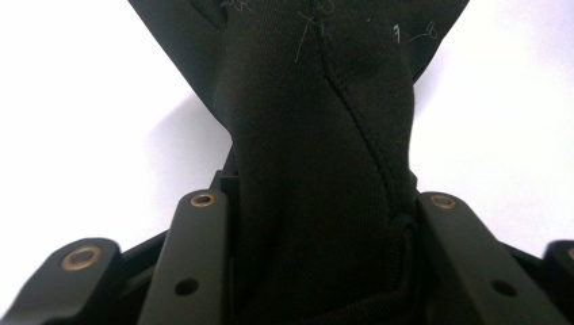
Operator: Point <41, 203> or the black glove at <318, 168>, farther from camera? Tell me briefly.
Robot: Point <41, 203> is further.
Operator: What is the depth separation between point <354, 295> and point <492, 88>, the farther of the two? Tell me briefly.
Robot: Point <492, 88> sits 0.082m further back.
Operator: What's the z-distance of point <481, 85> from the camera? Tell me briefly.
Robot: Close to 0.156m.
